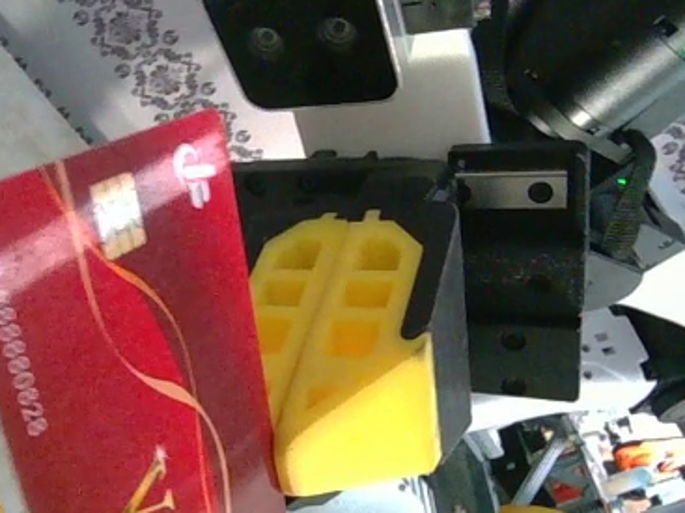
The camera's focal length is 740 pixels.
What's the camera depth reading for the card at 125,416?
A. 0.103 m B. 0.028 m C. 0.054 m D. 0.015 m
=> A
depth from camera for pixel 491,157
A. 0.381 m B. 0.103 m C. 0.198 m D. 0.734 m
=> C
How far back from the lens is pixel 370,90?
A. 0.056 m B. 0.101 m C. 0.182 m D. 0.031 m
=> C
